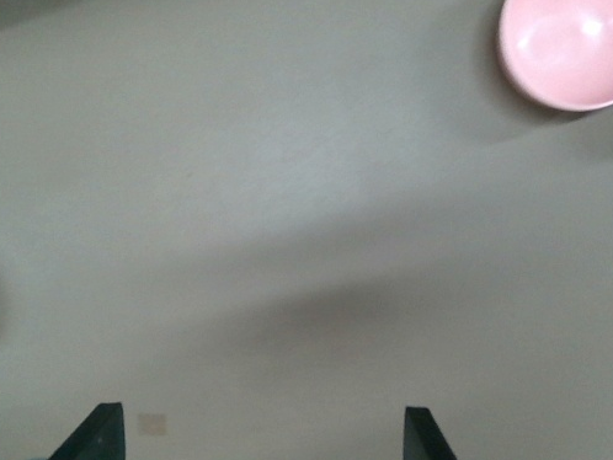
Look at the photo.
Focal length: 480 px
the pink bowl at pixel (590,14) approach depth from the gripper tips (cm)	28
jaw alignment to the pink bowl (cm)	right: 27 and up: 23
